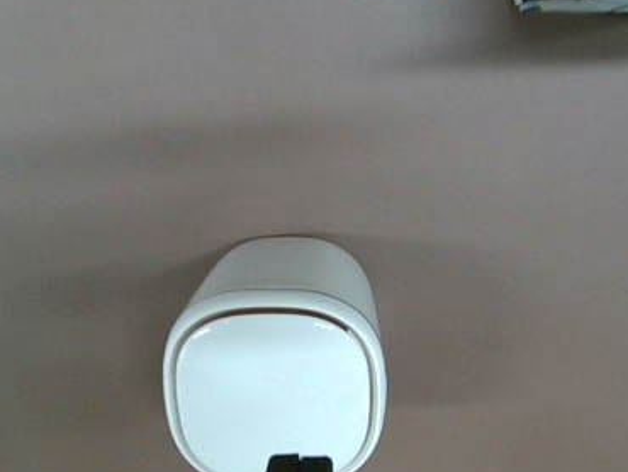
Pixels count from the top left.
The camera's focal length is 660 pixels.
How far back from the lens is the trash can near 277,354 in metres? 0.378 meters
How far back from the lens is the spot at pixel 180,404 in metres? 0.392 meters
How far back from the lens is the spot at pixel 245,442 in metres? 0.397 meters
